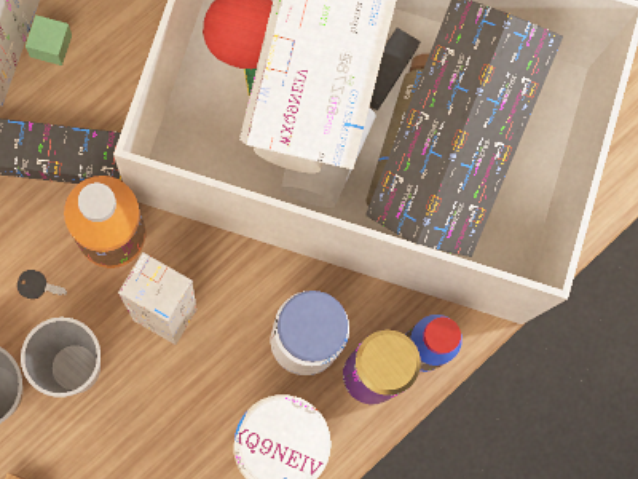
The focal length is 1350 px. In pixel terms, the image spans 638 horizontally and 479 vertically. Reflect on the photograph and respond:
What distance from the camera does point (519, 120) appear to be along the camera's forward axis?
1099 mm

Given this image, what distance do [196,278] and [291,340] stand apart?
0.162m

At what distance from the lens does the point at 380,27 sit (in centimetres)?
109.3

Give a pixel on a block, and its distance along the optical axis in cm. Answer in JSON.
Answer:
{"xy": [48, 40], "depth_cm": 123.6}

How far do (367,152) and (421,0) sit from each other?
14.9 cm

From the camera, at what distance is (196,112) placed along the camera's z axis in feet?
4.142

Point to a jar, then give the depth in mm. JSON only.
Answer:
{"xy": [308, 332], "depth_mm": 1113}

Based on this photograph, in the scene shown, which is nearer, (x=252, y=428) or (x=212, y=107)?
(x=252, y=428)

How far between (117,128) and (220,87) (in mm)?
105

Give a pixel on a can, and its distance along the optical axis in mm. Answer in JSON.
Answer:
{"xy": [382, 368], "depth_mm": 1099}

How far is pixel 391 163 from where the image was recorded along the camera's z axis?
1115 mm

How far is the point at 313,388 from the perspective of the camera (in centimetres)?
122.6

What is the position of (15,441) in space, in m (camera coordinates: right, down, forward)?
(-0.271, 0.180, 1.200)

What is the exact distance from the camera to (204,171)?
1253 mm

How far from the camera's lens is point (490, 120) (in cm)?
107.9

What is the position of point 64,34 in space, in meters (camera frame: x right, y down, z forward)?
(-0.235, -0.189, 1.238)

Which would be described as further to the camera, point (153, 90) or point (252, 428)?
point (153, 90)

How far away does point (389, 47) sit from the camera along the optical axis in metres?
1.266

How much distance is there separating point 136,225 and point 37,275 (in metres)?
0.137
